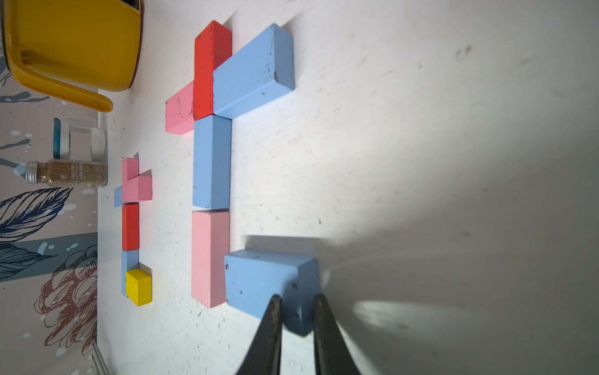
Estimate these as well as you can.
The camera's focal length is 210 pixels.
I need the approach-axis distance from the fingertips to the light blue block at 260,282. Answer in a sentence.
The light blue block at 260,282 lies ahead of the gripper tips, along the gripper axis, by 0.013 m.

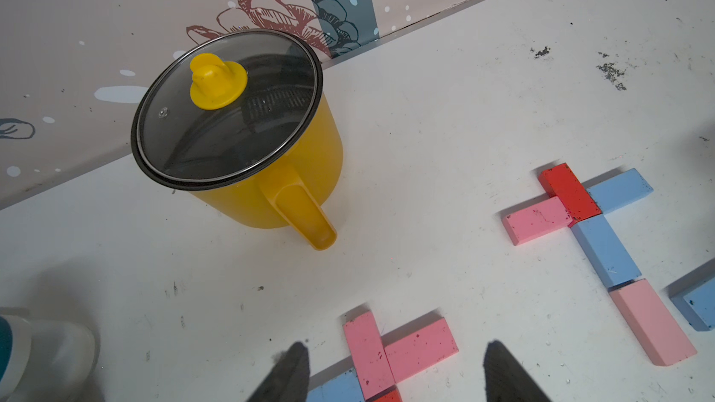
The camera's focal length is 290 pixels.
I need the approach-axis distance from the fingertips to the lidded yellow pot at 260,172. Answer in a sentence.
The lidded yellow pot at 260,172 lies ahead of the gripper tips, along the gripper axis, by 0.141 m.

